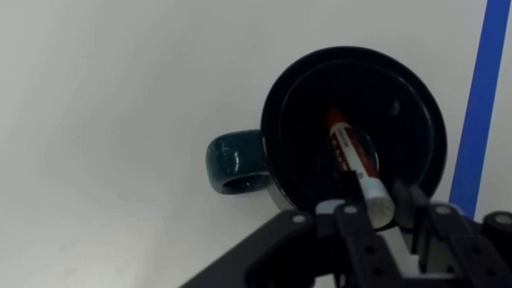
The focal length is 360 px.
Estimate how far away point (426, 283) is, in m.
0.09
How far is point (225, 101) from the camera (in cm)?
27.8
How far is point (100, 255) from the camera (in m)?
0.24
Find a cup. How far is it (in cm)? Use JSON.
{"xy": [278, 157], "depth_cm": 18.1}
